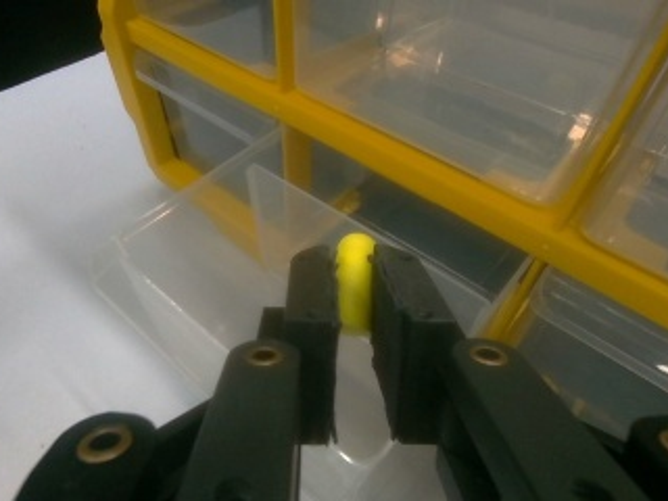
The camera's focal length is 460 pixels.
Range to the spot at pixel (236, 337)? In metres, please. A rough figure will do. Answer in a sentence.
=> The range from the camera to the spot at pixel (236, 337) is 0.25 metres.
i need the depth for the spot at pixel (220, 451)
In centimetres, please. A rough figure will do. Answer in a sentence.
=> The depth of the spot at pixel (220, 451) is 5 centimetres.
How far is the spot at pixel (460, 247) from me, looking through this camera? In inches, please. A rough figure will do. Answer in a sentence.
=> Along the camera's viewing axis, the spot at pixel (460, 247) is 7 inches out.
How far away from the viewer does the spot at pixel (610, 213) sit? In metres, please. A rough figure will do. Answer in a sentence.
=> The camera is separated from the spot at pixel (610, 213) by 0.14 metres.
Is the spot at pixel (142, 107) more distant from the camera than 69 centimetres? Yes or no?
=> no
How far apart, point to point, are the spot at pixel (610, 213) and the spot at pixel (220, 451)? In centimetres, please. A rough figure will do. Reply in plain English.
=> Straight-line distance, the spot at pixel (610, 213) to the spot at pixel (220, 451): 13 centimetres.
